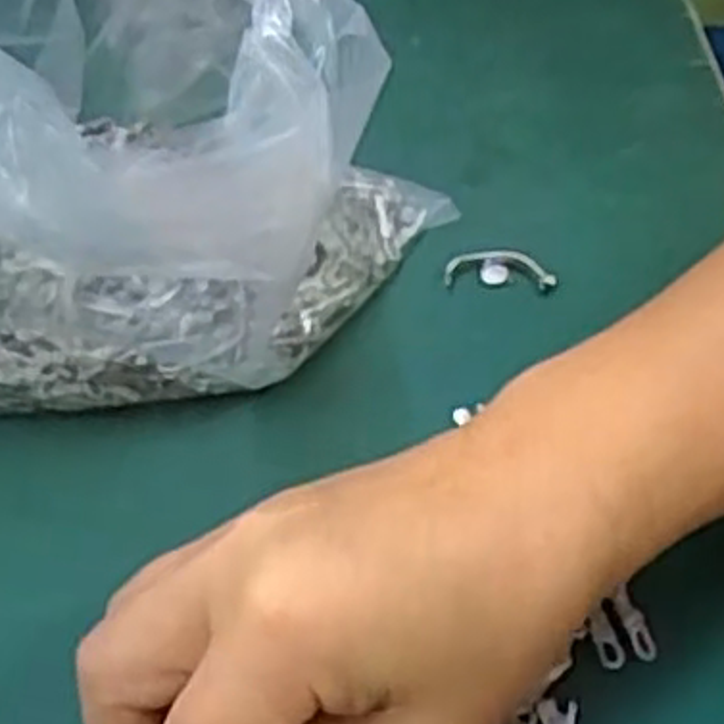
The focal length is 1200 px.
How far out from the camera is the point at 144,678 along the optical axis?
26.3cm

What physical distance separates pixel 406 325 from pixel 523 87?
129 mm

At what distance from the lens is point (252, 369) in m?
0.36

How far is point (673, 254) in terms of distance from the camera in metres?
0.41

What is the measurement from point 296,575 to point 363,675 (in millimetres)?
24

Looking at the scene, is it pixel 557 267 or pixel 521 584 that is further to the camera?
pixel 557 267

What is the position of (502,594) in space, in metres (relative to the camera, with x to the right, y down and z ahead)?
(0.029, 0.049, 0.255)

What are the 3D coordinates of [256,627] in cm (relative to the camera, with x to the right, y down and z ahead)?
(-2.1, 5.4, 24.4)

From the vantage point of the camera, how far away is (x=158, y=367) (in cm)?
36.4

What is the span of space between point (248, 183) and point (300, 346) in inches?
3.16

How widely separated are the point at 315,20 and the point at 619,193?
0.14 m

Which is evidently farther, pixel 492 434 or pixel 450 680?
pixel 492 434

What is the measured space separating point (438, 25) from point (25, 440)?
248 millimetres

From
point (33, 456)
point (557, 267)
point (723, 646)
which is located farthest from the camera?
point (557, 267)

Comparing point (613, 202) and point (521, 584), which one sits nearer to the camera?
point (521, 584)

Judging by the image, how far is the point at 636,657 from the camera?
0.31m

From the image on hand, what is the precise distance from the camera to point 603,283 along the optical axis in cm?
39.8

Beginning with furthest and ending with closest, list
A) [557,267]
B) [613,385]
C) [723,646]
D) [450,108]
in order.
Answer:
[450,108]
[557,267]
[723,646]
[613,385]

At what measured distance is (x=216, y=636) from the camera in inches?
9.83

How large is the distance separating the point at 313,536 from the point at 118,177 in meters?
0.10

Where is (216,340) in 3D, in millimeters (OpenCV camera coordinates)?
(-45, -6, 365)

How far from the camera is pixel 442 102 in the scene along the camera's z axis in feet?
1.50

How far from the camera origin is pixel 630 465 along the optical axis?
266mm
